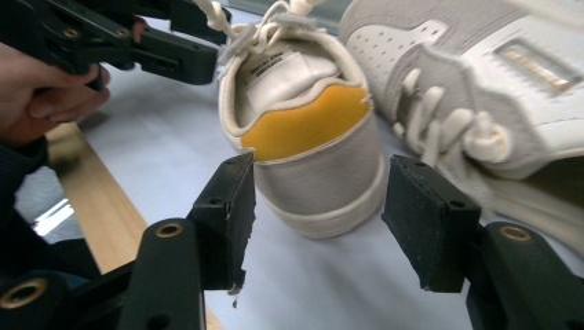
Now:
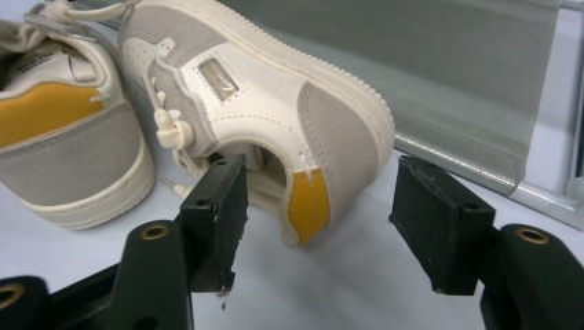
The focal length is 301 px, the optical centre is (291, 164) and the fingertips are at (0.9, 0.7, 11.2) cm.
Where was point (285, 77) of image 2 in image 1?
out of view
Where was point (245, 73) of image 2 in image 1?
[581, 53]
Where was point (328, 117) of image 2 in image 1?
out of view
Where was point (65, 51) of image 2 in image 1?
[294, 49]
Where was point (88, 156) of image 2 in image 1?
[353, 164]
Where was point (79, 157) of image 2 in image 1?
[347, 166]
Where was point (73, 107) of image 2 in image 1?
[351, 111]
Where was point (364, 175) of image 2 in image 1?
out of view
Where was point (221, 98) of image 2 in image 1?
[551, 91]
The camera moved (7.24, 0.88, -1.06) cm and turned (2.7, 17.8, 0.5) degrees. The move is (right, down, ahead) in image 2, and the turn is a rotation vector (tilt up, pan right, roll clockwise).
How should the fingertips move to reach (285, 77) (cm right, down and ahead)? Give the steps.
In image 1: out of view, so can't triangulate
Estimated depth ~ 12.2 cm
Right of the camera = (x - centre x) * depth / focal length = (285 - 291) * 12.2 / 301 = -0.2 cm
Down from the camera = (y - centre y) * depth / focal length = (77 - 164) * 12.2 / 301 = -3.5 cm
From the fingertips = (right, down, depth) - fingertips = (-0.2, -3.5, 12.2) - (0.9, 0.7, 11.2) = (-1.1, -4.2, 1.0) cm
Between the fingers? no
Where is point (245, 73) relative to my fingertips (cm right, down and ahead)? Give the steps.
In image 1: (581, 53)
Lens distortion: small
Without the rotation = (581, 53) rotated by (-2.7, -17.8, -0.5) degrees = (436, 87)
Shift in x = 436 - 245 = 191 px
Pixels from centre = 436 - 291 = 145 px
Depth = (focal length * move right - pixels from centre * move ahead) / shift = (301 * 7.24 - 145 * (-1.06)) / 191 = (2179.24 - (-153.7)) / 191 = 2332.94 / 191 = 12.2 cm
Right of the camera = (x - centre x) * depth / focal length = (245 - 291) * 12.2 / 301 = -1.9 cm
Down from the camera = (y - centre y) * depth / focal length = (73 - 164) * 12.2 / 301 = -3.7 cm
From the fingertips = (right, down, depth) - fingertips = (-1.9, -3.7, 12.2) - (0.9, 0.7, 11.2) = (-2.8, -4.4, 1.0) cm
Between the fingers? no
